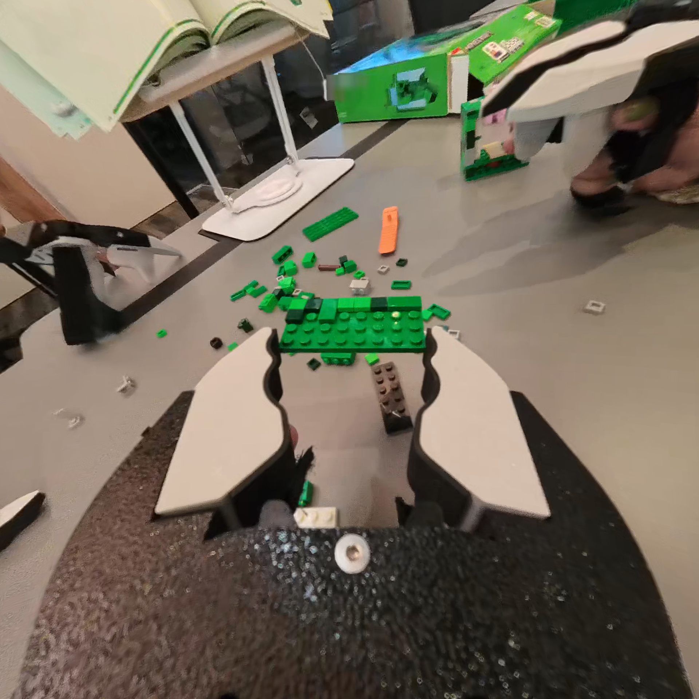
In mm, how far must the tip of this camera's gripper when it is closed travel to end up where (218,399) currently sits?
74

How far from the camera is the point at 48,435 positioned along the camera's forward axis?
0.844 feet

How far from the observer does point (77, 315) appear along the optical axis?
303 mm

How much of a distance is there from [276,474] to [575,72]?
0.222 metres

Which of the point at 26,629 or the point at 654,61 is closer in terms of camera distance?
the point at 654,61

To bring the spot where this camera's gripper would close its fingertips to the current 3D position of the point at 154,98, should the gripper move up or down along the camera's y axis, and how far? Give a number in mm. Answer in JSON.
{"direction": "up", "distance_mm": 251}

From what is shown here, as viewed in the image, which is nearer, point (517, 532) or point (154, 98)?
point (517, 532)

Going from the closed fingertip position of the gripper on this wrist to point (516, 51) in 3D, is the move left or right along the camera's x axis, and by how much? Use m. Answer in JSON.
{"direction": "right", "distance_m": 0.244}

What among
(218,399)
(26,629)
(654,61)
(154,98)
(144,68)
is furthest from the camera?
(154,98)

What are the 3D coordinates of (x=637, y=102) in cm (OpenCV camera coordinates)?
(15.3, -13.1, 15.6)

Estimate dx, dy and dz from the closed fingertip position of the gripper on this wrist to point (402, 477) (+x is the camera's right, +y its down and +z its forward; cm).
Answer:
(2.7, 7.8, 1.2)

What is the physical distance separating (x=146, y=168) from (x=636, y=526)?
13.653 feet

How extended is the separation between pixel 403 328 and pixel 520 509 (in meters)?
0.084

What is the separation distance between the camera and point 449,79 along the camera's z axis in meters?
0.432

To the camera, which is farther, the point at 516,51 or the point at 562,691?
the point at 516,51

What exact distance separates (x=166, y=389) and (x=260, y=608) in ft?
0.831

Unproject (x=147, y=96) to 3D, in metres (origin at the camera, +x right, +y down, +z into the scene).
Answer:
(-0.206, -0.259, 0.300)

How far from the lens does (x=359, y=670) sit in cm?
3.8

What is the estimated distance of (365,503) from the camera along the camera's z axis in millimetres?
153

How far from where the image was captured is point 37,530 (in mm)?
210

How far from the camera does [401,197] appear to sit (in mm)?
350

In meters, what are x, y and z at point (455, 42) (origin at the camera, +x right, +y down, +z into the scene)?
(0.157, -0.454, 0.433)

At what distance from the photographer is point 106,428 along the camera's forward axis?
0.241m

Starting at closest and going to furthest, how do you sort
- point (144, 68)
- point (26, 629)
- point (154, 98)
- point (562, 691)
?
1. point (562, 691)
2. point (26, 629)
3. point (144, 68)
4. point (154, 98)

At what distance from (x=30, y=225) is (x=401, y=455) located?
1.318 feet

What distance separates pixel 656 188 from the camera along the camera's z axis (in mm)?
218

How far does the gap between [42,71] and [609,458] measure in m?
0.487
